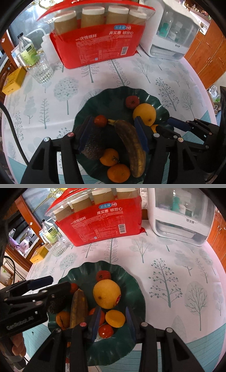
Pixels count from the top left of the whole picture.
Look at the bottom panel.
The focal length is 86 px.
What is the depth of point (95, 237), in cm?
27.5
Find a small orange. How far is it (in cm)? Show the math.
Pixel: (115, 318)
Edges: (105, 314), (124, 323)
Size in pixels = sqrt((124 - 105)**2 + (323 - 314)**2) = 21 px
Real size ~ 3.6 cm
Distance = focal length * real size / size in pixels = 86 * 3.6 / 21 = 14.7 cm
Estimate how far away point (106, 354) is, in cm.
12.5
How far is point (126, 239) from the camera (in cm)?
27.0
